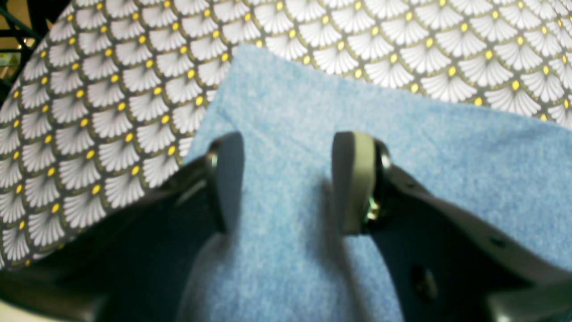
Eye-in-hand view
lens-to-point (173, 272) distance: 7.2 cm
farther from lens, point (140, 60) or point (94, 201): point (140, 60)
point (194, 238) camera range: 8.3 cm
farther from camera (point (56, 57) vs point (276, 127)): point (56, 57)
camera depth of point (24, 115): 18.5 cm
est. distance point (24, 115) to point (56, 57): 5.4 cm
